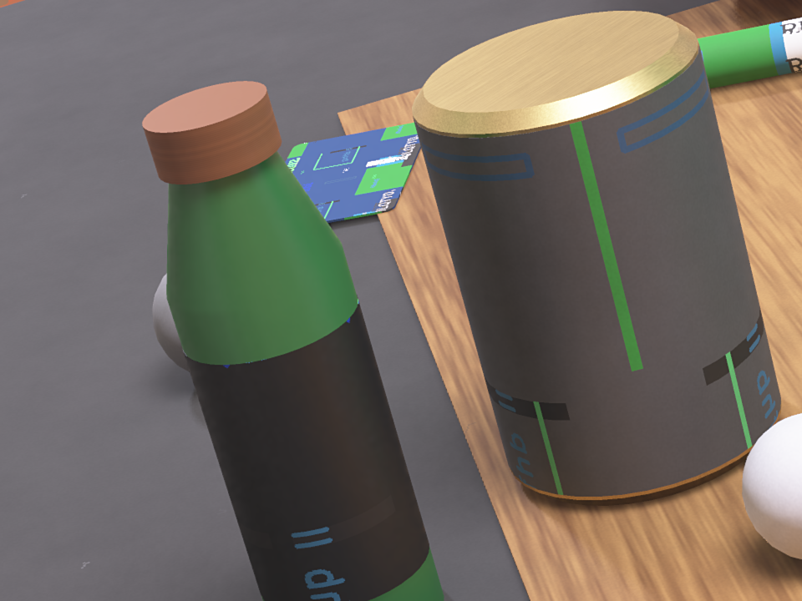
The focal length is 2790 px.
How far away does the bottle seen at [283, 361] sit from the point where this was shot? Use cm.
64.7 centimetres
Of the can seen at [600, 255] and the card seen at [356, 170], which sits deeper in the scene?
The card
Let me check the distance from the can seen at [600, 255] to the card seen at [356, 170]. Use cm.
32.7 centimetres
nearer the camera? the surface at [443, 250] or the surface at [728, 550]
The surface at [728, 550]
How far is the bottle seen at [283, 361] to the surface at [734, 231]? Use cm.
12.9 centimetres
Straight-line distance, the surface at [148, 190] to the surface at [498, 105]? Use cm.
38.9 centimetres
